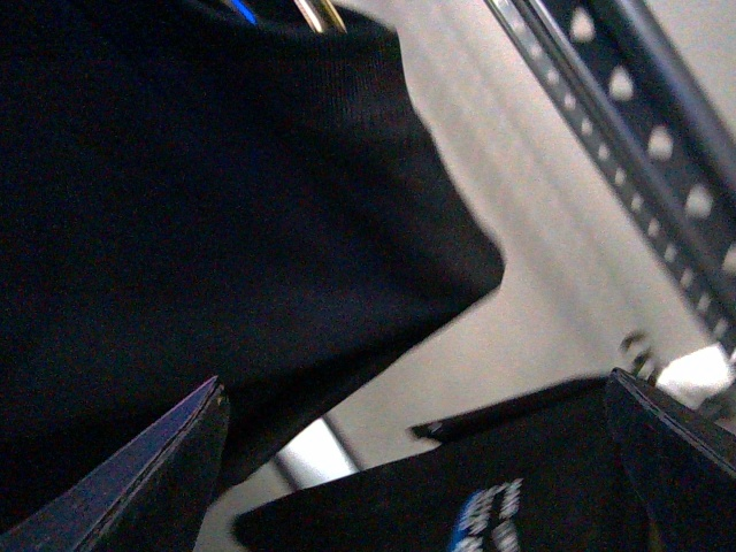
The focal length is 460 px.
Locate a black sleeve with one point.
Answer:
(207, 230)

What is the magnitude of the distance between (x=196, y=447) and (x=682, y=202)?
38.1 centimetres

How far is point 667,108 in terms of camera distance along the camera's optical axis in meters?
0.315

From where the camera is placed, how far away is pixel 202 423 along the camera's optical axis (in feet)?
0.285

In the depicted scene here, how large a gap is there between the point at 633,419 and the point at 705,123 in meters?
0.305

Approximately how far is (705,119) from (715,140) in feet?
0.053

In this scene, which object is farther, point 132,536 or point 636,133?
point 636,133

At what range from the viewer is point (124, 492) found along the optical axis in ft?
0.220

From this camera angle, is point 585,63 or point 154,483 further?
point 585,63

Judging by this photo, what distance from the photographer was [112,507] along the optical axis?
0.064 meters

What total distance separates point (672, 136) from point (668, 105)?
0.073 feet

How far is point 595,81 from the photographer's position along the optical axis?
0.337 meters

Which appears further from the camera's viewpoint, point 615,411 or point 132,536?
point 615,411

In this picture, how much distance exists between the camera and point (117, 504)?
0.214ft

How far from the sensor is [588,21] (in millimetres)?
327

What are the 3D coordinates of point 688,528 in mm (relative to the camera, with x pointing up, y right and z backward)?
(-43, 56, -79)

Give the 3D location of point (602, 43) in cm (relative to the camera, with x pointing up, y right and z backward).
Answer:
(17.2, 16.8, -32.7)

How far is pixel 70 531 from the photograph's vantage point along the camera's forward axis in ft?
0.198
